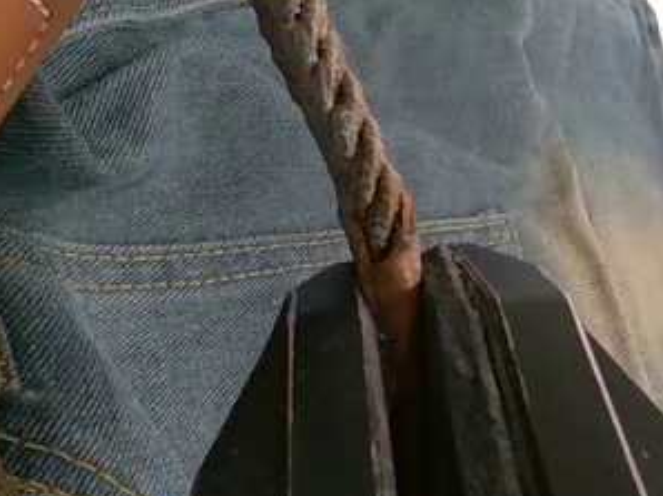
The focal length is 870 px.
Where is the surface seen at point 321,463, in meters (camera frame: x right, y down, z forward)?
(-0.001, 0.016, 0.063)

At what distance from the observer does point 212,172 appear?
18.8 cm

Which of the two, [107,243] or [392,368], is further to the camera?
[107,243]

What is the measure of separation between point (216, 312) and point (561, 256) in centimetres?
15.6

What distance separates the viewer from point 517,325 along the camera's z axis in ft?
0.241

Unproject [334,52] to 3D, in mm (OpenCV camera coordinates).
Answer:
(0, -18, 82)

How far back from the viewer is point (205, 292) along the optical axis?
18.1 cm

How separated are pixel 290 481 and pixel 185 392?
0.113 metres

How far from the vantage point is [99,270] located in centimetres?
16.2

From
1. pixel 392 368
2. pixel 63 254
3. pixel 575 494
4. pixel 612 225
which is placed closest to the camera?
pixel 575 494

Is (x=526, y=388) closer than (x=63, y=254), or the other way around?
(x=526, y=388)

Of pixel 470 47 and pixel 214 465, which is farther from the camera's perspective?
pixel 470 47

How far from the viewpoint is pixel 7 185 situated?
0.502 feet

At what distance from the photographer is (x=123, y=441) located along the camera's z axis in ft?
0.494

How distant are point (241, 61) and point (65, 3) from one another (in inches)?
3.41

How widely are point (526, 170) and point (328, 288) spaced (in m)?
0.220

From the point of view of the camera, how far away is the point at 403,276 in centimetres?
8.1

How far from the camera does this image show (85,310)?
15.7 centimetres

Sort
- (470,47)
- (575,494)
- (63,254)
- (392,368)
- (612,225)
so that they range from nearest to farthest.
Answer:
(575,494) < (392,368) < (63,254) < (470,47) < (612,225)

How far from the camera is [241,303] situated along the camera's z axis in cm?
18.7

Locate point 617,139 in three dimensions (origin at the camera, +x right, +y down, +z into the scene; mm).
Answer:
(125, -47, 382)

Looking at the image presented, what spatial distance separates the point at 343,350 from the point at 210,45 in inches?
5.38

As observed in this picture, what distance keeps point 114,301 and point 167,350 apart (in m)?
0.015
